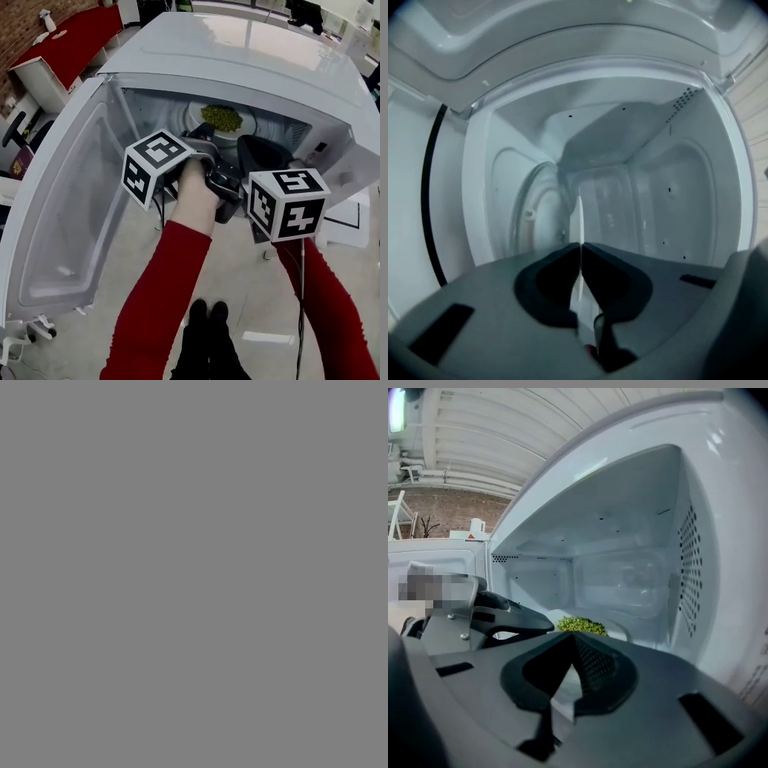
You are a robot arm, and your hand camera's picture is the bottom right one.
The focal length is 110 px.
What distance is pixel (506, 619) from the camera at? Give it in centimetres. 10cm
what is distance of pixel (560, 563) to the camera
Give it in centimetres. 34cm
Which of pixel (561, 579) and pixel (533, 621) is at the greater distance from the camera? Pixel (561, 579)
